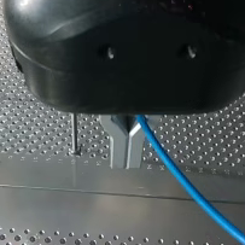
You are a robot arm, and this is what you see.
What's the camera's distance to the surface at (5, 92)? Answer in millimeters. roughly 672 millimeters
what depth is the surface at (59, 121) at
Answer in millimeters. roughly 631 millimeters
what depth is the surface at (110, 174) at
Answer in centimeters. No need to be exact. roughly 56 centimeters
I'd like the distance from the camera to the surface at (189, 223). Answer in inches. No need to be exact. roughly 20 inches
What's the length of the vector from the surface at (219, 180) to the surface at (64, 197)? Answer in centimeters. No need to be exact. roughly 24 centimeters
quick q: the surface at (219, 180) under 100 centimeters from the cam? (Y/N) Y
